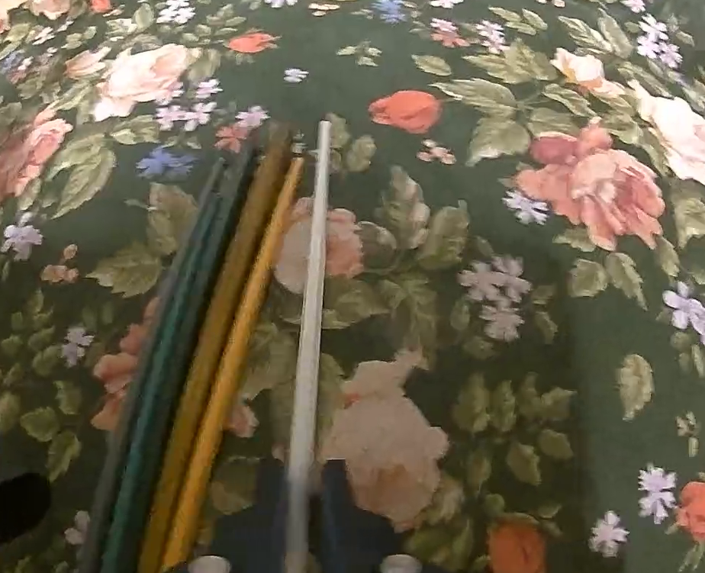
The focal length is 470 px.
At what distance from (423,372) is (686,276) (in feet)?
0.34

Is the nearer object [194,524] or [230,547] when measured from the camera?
[230,547]

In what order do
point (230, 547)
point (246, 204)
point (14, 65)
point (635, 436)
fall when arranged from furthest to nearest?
1. point (14, 65)
2. point (246, 204)
3. point (635, 436)
4. point (230, 547)

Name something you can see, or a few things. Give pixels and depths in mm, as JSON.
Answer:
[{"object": "floral bench", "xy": [651, 329], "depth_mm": 126}, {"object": "white chopstick", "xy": [308, 344], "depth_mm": 129}]

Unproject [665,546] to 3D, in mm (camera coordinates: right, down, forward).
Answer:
(93, 67, 97)

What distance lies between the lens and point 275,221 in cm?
15.5

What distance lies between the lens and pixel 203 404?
0.13 meters

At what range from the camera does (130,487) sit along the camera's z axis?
0.382 feet

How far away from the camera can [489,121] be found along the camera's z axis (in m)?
0.17

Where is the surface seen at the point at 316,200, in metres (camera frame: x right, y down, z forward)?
(-0.012, -0.029, 0.156)

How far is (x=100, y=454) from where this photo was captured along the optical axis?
0.13 m

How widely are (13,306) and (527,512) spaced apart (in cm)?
19.6

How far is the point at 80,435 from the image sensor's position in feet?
0.43

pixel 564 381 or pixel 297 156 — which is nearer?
pixel 564 381

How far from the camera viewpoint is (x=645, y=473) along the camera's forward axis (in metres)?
0.11

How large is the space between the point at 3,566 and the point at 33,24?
14.51 inches

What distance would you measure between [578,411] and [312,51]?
0.18 meters

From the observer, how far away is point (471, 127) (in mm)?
170
